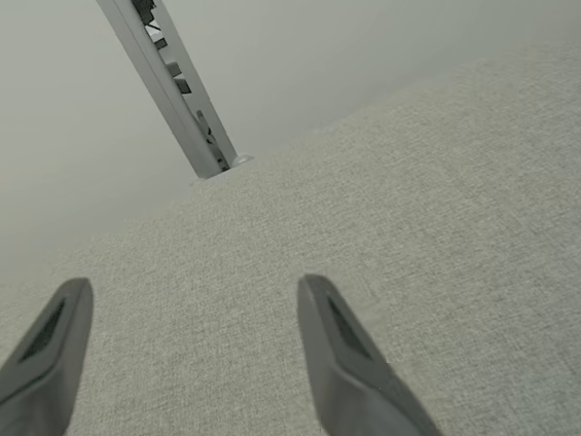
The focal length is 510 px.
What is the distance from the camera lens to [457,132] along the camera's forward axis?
342mm

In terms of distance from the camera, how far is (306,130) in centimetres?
73.1

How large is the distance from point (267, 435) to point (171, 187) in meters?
0.570

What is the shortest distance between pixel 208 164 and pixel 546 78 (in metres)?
0.469

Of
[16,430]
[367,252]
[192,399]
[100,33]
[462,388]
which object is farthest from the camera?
[100,33]

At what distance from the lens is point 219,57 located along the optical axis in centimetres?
66.3

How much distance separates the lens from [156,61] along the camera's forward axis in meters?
0.649

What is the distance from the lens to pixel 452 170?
0.307 metres

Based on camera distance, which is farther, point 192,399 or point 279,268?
point 279,268

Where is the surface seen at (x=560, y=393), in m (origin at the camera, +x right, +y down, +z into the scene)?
(0.090, 0.060, 0.187)

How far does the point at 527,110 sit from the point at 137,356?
0.268m

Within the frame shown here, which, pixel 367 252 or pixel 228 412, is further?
pixel 367 252

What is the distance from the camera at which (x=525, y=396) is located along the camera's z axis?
19.0 centimetres

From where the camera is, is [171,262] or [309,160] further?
[309,160]

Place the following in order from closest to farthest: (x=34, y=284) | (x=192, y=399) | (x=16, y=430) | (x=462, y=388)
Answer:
(x=16, y=430)
(x=462, y=388)
(x=192, y=399)
(x=34, y=284)

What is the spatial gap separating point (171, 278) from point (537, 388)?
0.667 ft

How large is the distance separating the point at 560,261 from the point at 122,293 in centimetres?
23.9

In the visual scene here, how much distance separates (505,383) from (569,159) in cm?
13.6

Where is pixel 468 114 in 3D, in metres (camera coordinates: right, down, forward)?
(0.110, -0.066, 0.356)

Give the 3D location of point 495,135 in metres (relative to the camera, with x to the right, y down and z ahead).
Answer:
(0.115, -0.047, 0.324)

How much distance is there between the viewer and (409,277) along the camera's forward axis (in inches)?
9.82

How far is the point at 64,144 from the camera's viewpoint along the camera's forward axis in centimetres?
66.8

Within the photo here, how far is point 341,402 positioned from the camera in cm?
8.3
